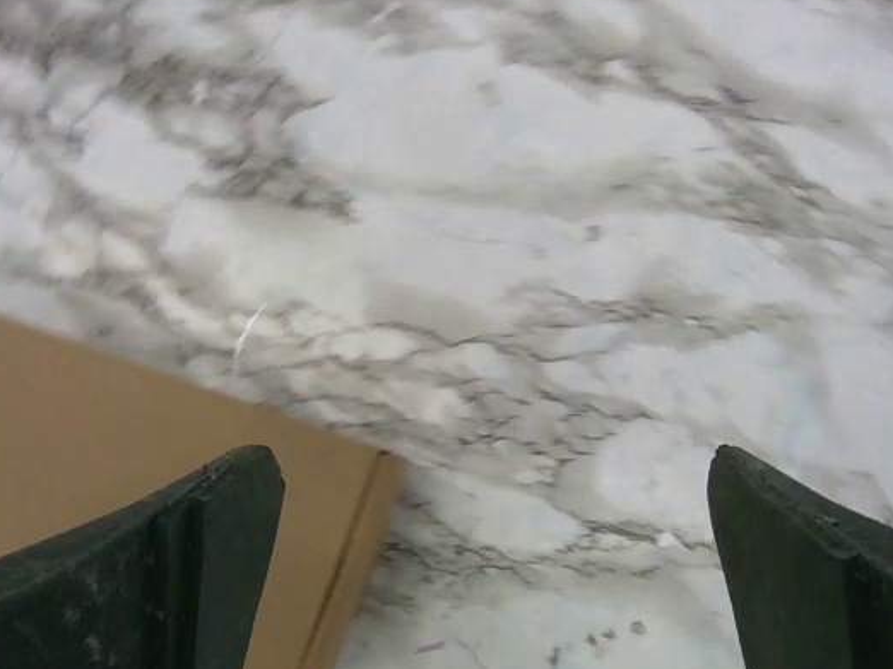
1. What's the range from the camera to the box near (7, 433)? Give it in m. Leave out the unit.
0.249
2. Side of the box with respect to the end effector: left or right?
left
